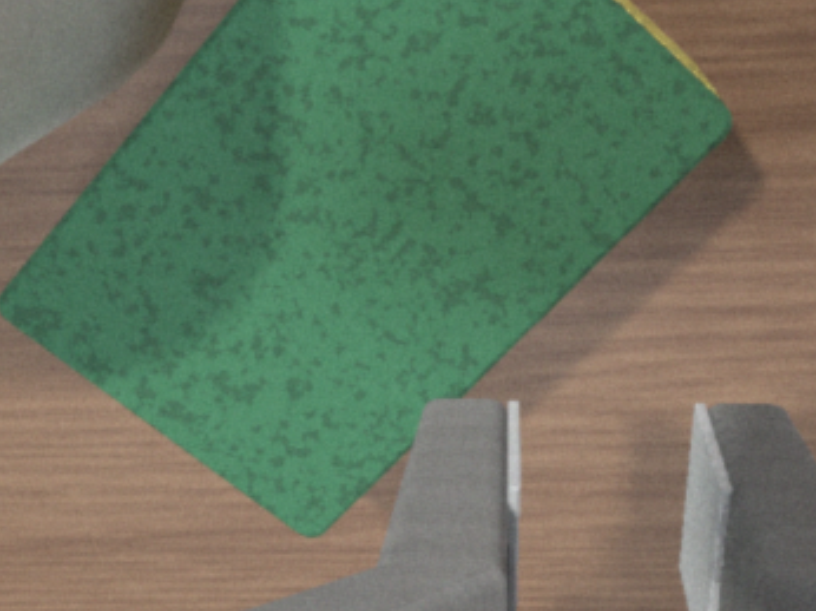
### Please say whether the sponge lies to the right of the robot's hand. Yes or no?
No

### Lateral offset, tool tip to the point at (637, 145)? Use a full sentence.
Compared with the fingertips, the point at (637, 145) sits off to the side by 0.007 meters to the right.

### In the camera's picture, would you move the gripper up or down to point at the sponge? Use a full sentence.
Seen from the hand camera, aiming at the sponge calls for a shift up.

### What is the depth gap between the gripper fingertips and the sponge, along the approach direction only? Use a full sentence.
Depth-wise, along the approach, the sponge lies in front of the fingers by 0.043 meters.

### In its own camera frame, must the tool tip rise or drop to point straight at the point at (637, 145)? Use a full sentence.
For the jaws to point directly at the point at (637, 145), the camera frame direction is up.

